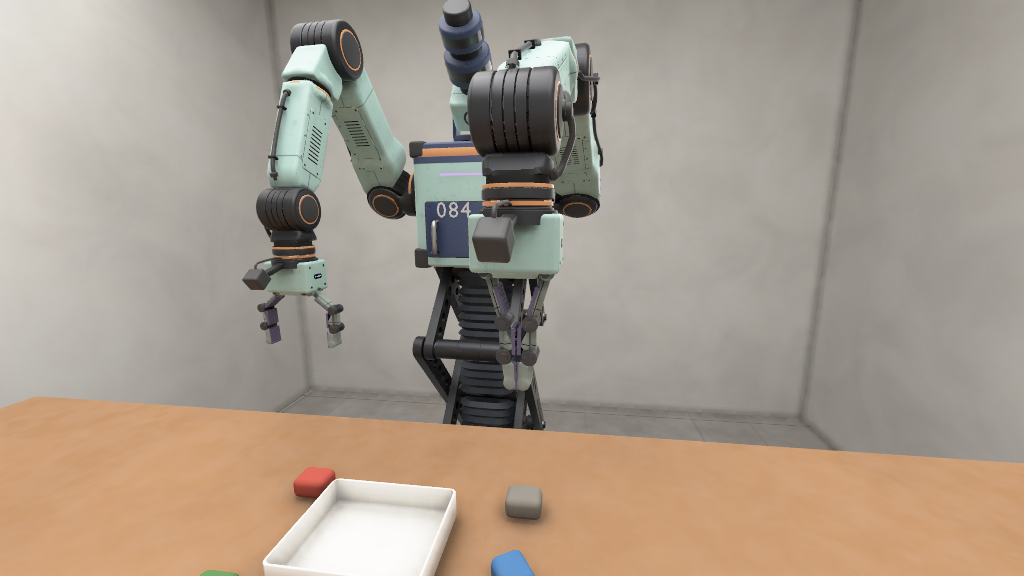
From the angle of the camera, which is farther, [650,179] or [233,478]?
[650,179]

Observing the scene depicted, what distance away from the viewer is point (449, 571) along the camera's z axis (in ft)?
1.372

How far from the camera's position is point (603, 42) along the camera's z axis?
208.6cm

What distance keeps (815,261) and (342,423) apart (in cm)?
241.1

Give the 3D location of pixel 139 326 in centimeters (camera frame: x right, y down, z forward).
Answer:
(-150.3, 15.5, 162.8)

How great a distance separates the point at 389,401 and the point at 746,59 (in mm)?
2733

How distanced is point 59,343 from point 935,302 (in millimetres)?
3091

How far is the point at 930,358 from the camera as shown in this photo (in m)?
1.491

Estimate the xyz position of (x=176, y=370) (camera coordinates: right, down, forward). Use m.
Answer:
(-1.485, 0.365, 1.786)

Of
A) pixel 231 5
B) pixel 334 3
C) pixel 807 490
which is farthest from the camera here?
pixel 334 3

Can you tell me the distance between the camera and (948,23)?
144.5 centimetres

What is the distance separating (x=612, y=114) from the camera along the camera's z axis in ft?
7.031

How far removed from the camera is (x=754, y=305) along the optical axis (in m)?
2.221

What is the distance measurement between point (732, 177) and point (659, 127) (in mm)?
464

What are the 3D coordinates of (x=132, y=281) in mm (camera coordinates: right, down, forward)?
(-1503, -26, 1598)

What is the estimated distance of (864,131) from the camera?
72.78 inches

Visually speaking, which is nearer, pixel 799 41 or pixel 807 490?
pixel 807 490

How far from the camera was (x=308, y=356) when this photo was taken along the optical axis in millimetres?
2672

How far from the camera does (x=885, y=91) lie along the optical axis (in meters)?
1.729

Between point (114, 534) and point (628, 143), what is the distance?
7.449 feet

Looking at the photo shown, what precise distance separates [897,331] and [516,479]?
6.239ft

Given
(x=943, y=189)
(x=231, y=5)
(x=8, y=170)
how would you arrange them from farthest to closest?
(x=231, y=5) → (x=943, y=189) → (x=8, y=170)
